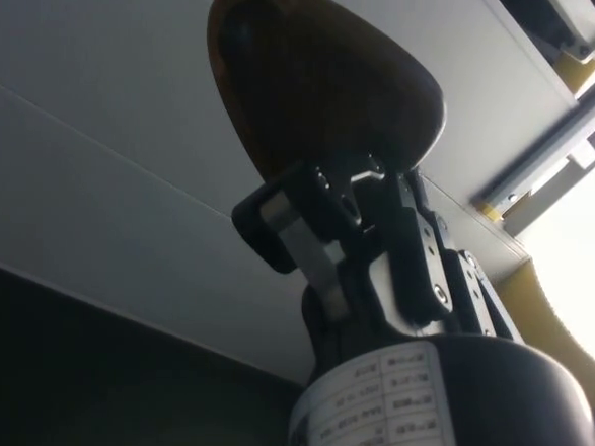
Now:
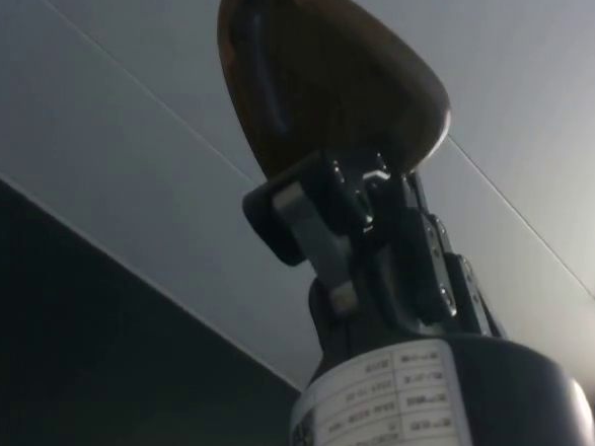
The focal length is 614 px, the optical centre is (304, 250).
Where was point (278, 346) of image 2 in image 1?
[186, 320]
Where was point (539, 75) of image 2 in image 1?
[381, 16]
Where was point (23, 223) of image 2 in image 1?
out of view
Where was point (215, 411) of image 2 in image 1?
[138, 397]
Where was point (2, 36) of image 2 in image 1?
out of view
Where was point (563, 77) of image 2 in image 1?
[402, 15]
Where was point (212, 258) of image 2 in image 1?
[101, 250]
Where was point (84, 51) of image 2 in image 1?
out of view
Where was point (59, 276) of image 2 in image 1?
out of view
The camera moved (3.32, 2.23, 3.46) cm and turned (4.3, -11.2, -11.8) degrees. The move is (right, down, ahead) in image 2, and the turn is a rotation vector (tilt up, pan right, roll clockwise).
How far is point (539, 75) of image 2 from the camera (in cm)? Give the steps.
In image 1: (381, 16)
Lens distortion: small
Corrected for the turn = (381, 16) rotated by (-4.3, 11.2, 11.8) degrees = (547, 90)
Parallax in y = 90 − 75 = 15 px
Pixels from centre = 90 − 250 = -160 px
Depth = (focal length × move down − pixels from centre × move ahead) / parallax = (614 × 2.23 − (-160) × 3.46) / 15 = (1369.22 − (-553.6)) / 15 = 1922.82 / 15 = 128.2 cm
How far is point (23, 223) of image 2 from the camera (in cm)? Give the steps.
In image 1: out of view, so can't triangulate
Depth by eye ≈ 130.5 cm
